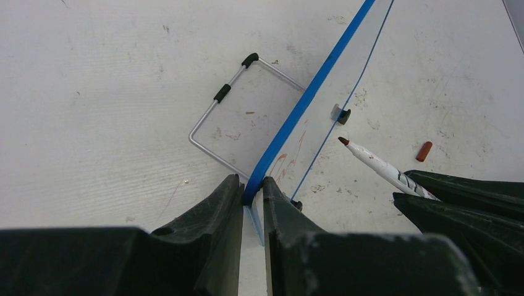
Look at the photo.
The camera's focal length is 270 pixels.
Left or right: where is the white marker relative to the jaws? right
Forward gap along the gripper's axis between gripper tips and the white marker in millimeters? 18 millimeters
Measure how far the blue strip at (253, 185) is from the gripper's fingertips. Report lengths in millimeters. 18 millimeters
